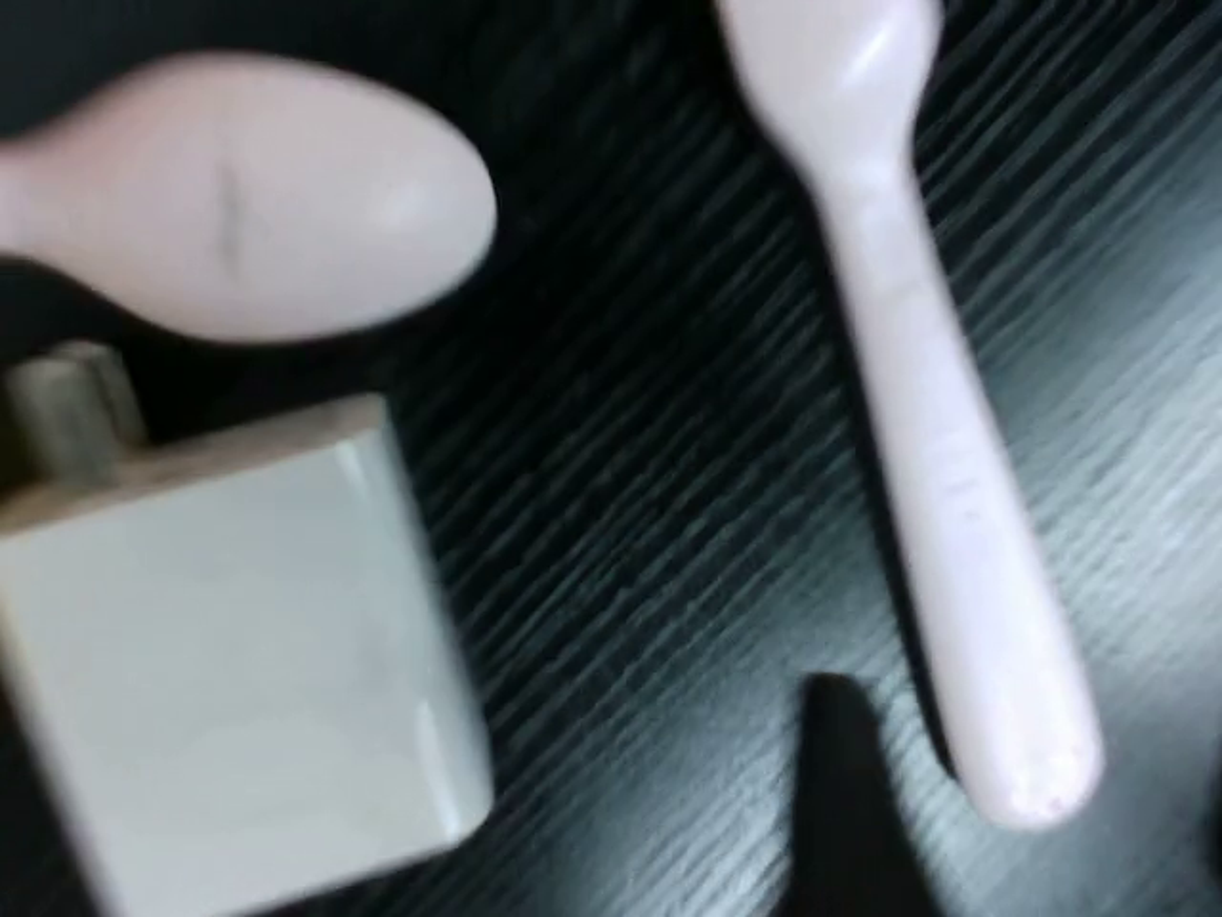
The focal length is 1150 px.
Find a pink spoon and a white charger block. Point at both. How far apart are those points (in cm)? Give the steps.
Pink spoon: at (270, 191), depth ~ 13.6 cm
White charger block: at (231, 652), depth ~ 13.0 cm
Difference across the image ~ 5.3 cm
Depth difference = 13.6 - 13.0 = 0.6 cm
Distance = sqrt(difference across the image**2 + depth difference**2) = sqrt(5.3**2 + 0.6**2) = 5.3 cm
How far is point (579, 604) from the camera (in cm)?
16.2
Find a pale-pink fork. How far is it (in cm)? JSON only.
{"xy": [936, 423], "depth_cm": 16.4}
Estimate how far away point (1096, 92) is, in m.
0.156
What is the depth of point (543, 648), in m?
0.163
